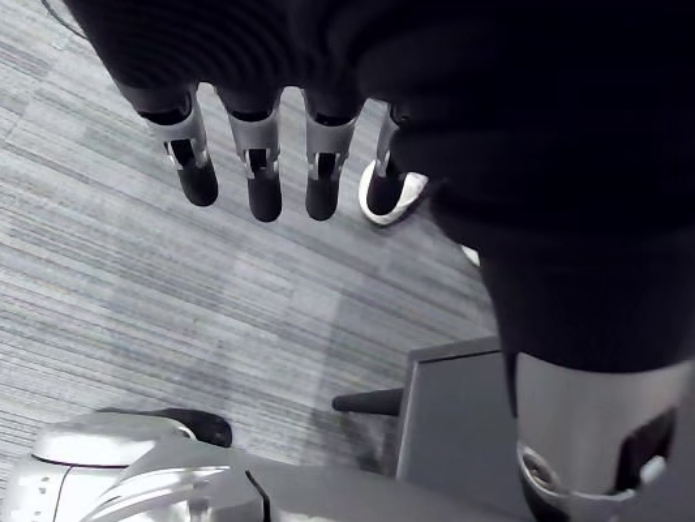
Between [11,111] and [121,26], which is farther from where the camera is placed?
[11,111]

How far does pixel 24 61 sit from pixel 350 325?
2.180 feet

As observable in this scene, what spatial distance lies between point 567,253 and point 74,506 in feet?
0.984

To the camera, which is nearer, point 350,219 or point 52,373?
point 52,373

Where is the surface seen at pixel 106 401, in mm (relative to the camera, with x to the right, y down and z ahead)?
(-333, 195, 539)

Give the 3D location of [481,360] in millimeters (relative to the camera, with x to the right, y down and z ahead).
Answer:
(122, 91, 358)

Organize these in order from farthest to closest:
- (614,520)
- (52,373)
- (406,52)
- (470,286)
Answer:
(470,286) > (52,373) > (614,520) > (406,52)

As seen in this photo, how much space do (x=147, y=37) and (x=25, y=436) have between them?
0.627m

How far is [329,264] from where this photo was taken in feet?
2.435

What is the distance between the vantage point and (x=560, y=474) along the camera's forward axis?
6.2 centimetres

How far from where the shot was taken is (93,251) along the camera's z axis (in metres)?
0.574

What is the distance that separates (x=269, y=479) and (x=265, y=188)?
0.421 feet

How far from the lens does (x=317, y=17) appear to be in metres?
0.051

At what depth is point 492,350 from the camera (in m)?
0.352

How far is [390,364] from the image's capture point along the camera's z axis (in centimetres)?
74.7

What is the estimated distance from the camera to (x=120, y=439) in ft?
0.841

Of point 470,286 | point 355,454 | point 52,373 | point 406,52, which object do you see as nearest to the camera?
point 406,52

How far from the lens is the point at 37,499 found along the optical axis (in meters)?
0.229

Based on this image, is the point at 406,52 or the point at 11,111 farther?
the point at 11,111

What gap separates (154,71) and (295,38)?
3.0cm

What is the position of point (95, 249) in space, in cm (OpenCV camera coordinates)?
(-36.9, -1.6, 57.6)

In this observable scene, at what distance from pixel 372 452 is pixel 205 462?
1.806 feet

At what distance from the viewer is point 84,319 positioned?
1.802ft
